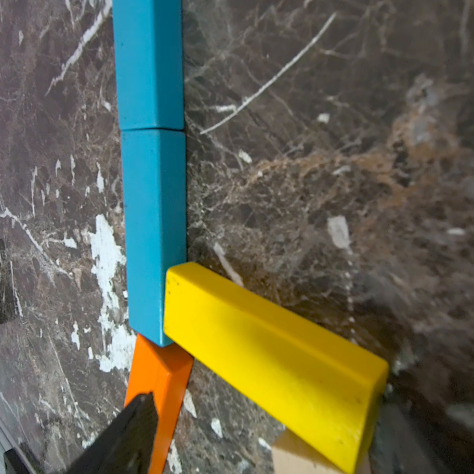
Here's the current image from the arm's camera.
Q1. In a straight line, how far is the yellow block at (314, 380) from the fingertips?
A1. Close to 0.016 metres.

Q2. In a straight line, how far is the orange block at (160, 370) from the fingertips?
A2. Close to 0.074 metres.

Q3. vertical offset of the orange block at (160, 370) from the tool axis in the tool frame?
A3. The gripper should go 0.034 metres down.

